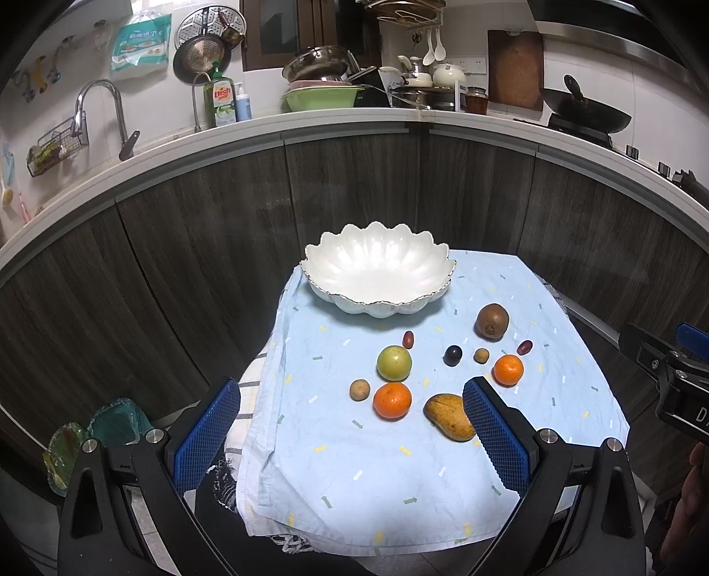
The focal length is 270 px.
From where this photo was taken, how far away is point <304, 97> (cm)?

about 74.6 cm

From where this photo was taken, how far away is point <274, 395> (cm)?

about 34.5 cm

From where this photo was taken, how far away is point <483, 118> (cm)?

about 50.0 cm

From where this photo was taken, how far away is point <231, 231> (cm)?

about 56.9 cm

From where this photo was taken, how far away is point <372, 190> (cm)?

about 73.8 cm

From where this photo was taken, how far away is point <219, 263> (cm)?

about 59.0 cm

